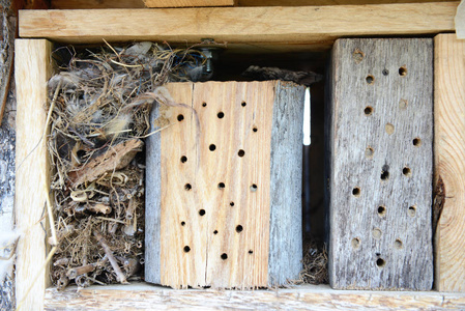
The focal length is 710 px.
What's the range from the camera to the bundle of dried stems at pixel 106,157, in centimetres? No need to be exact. 71 centimetres from the camera.
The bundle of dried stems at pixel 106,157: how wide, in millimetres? Close to 98 millimetres.
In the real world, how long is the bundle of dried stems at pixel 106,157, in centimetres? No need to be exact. My estimate is 24 centimetres.
